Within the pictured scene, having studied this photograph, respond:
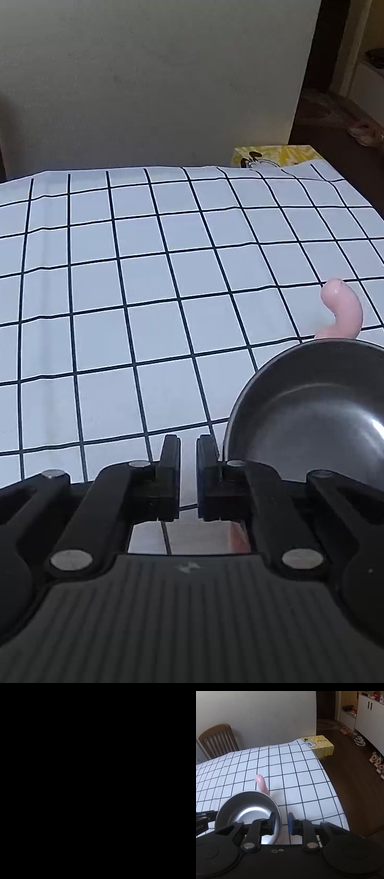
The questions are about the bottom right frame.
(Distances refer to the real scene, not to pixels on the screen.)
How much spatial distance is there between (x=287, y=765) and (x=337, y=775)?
105.8 cm

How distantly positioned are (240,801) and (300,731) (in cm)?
100.5

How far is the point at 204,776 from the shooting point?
332 mm

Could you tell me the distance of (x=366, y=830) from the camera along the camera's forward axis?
2.585ft

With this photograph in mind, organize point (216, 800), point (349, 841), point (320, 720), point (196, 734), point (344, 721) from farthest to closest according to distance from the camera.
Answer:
1. point (320, 720)
2. point (344, 721)
3. point (196, 734)
4. point (216, 800)
5. point (349, 841)

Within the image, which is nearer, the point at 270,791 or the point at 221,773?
the point at 270,791

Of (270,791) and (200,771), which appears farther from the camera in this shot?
(200,771)

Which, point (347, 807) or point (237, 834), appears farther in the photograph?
point (347, 807)

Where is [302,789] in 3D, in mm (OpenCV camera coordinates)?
(31, 10, 265)

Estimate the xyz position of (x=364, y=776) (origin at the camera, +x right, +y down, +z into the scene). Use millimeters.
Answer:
(990, -126, 1179)

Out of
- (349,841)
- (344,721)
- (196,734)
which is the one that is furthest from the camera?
(344,721)

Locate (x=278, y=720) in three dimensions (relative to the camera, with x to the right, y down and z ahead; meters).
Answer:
(-0.097, -0.593, 0.863)

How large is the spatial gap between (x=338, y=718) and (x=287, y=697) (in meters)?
2.09

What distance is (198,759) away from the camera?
2.676ft

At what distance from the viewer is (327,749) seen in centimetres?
94.0

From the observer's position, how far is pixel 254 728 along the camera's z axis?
0.87 meters

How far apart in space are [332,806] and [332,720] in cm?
283.6

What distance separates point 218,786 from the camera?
0.29 m

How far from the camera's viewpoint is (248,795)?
180mm

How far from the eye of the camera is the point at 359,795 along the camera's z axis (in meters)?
1.02

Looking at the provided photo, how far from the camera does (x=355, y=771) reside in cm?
123.4

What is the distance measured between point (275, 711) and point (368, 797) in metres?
1.31

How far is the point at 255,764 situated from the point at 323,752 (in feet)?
2.61
